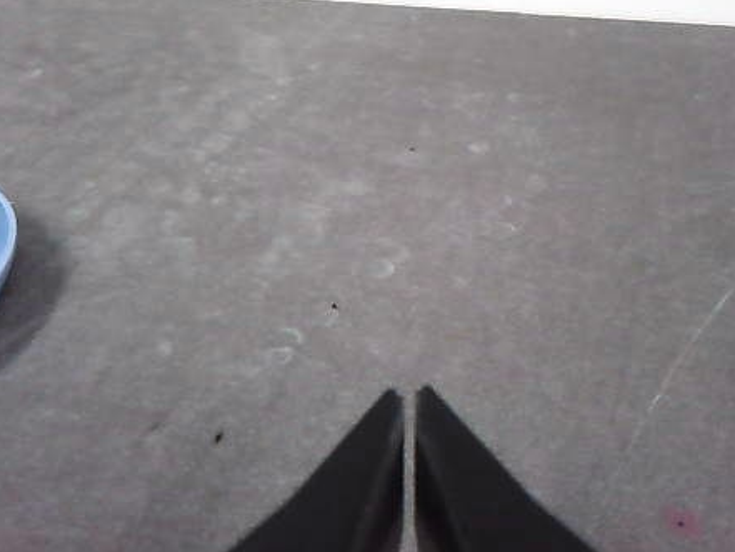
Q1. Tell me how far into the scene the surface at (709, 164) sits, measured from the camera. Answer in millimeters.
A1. Around 441 mm.

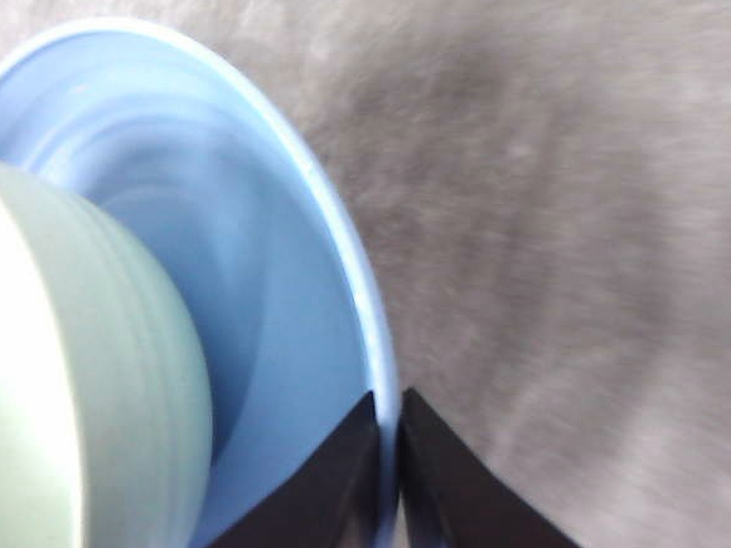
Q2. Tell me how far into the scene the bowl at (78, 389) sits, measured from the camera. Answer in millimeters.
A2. Around 94 mm.

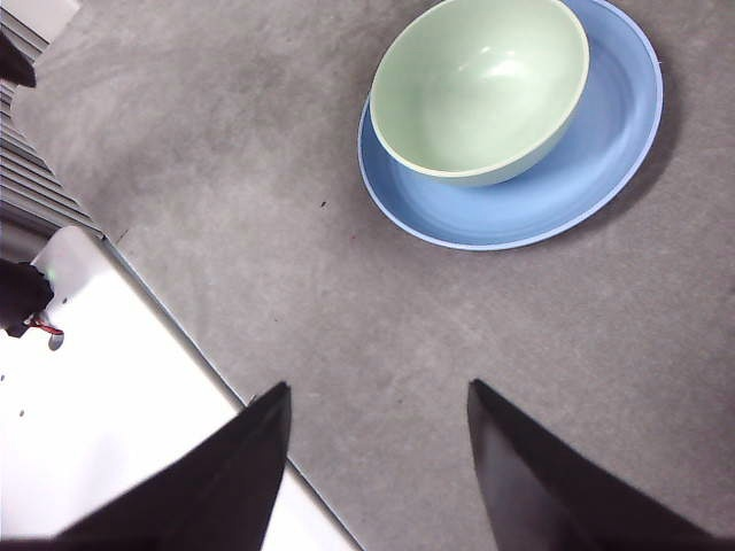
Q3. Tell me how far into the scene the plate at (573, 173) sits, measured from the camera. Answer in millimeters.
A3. Around 337 mm.

